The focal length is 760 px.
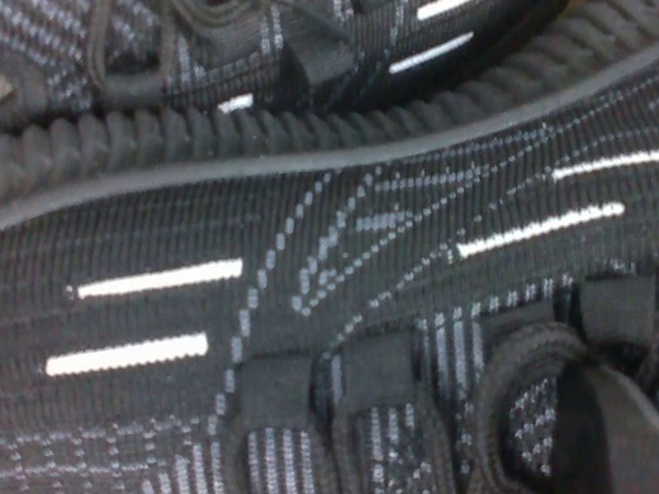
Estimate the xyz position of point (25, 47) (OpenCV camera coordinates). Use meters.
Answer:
(-0.049, -0.032, 0.126)

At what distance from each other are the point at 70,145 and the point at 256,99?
0.040m

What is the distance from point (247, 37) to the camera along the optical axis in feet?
0.479

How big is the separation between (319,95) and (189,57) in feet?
0.106

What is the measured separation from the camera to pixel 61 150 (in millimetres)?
132

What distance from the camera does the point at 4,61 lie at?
0.125 m

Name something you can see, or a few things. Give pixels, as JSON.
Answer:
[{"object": "shoe", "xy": [360, 327]}]

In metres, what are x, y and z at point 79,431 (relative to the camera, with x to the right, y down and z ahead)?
(-0.039, 0.029, 0.120)

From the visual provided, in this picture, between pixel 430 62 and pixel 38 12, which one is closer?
pixel 38 12

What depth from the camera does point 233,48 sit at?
14.6 centimetres

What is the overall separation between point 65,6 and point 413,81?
3.28 inches

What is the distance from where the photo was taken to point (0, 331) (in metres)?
0.123

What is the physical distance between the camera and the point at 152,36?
137 millimetres

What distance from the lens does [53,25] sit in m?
0.126

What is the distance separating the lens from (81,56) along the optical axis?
0.132 m

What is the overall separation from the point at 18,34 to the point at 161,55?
2.5 centimetres
